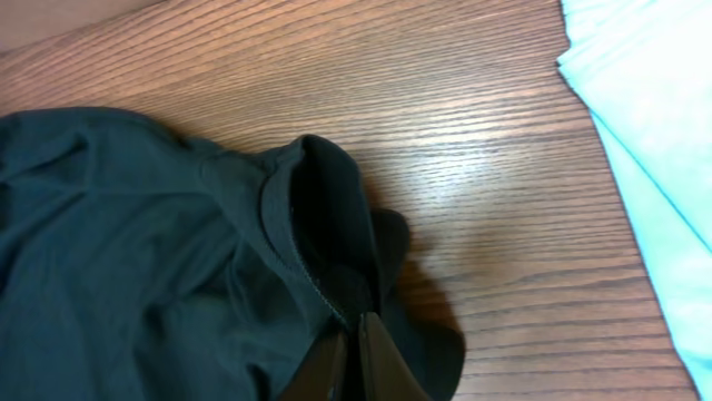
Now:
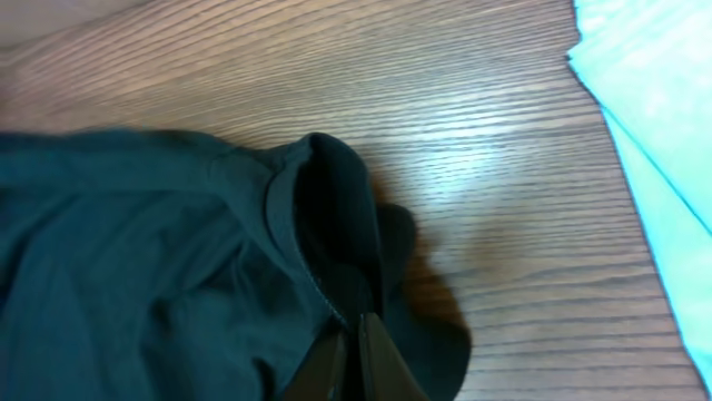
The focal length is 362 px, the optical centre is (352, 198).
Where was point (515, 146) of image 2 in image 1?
[507, 151]
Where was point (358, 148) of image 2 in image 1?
[352, 153]
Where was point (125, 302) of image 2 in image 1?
[118, 309]
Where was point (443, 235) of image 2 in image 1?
[436, 240]
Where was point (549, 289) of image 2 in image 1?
[541, 292]
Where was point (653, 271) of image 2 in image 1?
[644, 274]
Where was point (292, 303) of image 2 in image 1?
[286, 308]
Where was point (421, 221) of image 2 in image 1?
[414, 225]
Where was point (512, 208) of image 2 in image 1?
[504, 213]
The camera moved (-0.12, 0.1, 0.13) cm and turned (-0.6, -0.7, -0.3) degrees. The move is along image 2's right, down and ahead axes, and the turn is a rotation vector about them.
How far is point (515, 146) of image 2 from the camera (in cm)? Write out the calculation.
Match in image 1: (507, 151)
Lens distortion: small
Without the rotation = (507, 151) rotated by (0.6, 0.7, 0.3) degrees = (513, 148)
Shift in x = 513 - 515 = -2 px, too small to triangulate
Depth by eye: about 23.5 cm
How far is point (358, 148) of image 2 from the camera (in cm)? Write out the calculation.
Match in image 1: (352, 153)
Lens distortion: small
Without the rotation = (352, 153) rotated by (0.6, 0.7, 0.3) degrees = (357, 149)
Shift in x = 357 - 358 = -1 px, too small to triangulate
Depth by eye: about 26.7 cm
